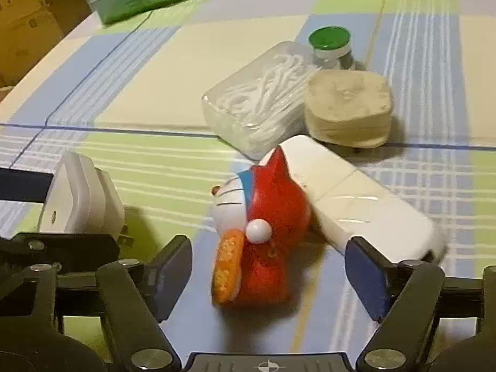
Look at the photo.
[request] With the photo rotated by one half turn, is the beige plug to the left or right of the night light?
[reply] left
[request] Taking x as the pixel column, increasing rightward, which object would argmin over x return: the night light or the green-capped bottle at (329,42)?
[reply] the night light
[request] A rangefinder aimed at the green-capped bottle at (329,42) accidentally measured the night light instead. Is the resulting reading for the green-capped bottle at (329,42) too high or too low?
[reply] too low
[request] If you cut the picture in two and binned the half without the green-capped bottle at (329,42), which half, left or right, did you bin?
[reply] left
